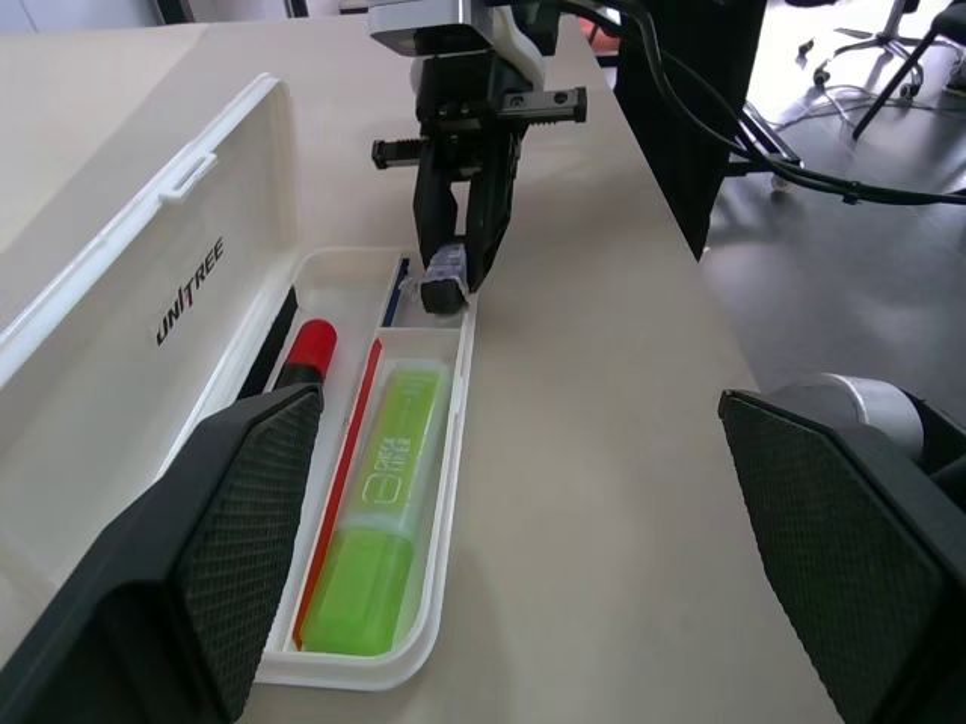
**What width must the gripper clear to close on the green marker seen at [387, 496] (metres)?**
Maybe 0.025m.

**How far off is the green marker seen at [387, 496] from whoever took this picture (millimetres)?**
Maybe 196mm.

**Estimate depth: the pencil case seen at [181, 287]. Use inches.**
About 7.6in.

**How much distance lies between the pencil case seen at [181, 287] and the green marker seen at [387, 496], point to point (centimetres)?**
Somewhere around 9.6cm.

